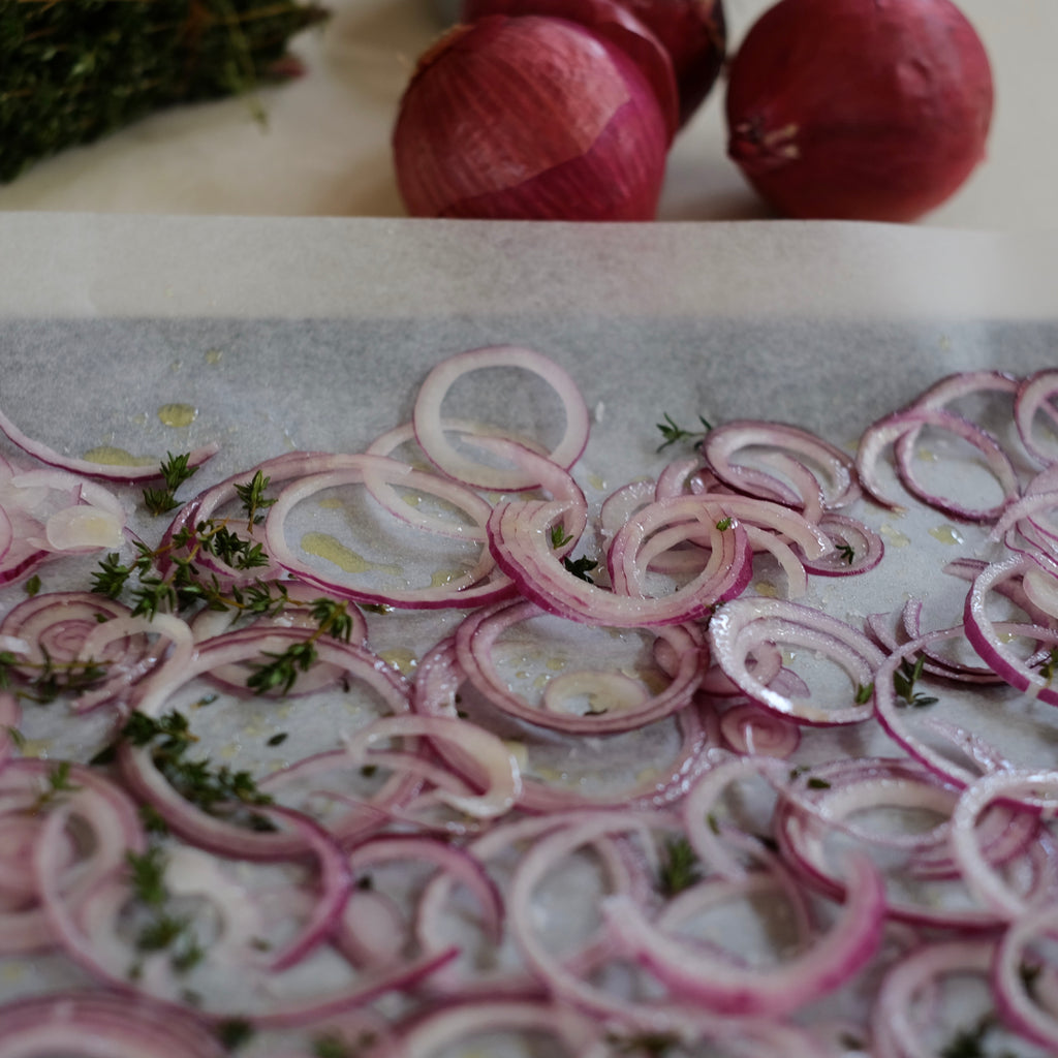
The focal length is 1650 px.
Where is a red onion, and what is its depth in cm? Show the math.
Pixel: (528, 127)
Edges: (397, 119), (667, 135)
Span in pixels = sqrt((667 - 397)**2 + (135 - 119)**2) = 270 px
Real span ~ 7.3 cm
Depth = focal length * real span / span in pixels = 1650 * 7.3 / 270 = 44.6 cm
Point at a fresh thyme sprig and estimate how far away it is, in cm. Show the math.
Pixel: (213, 591)
Edges: (136, 542), (346, 641)
Span in pixels = sqrt((346 - 136)**2 + (641 - 542)**2) = 232 px
Real span ~ 5.3 cm
Depth = focal length * real span / span in pixels = 1650 * 5.3 / 232 = 37.7 cm
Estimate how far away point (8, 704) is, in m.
0.352
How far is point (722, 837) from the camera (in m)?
0.342
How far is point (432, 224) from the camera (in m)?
0.444
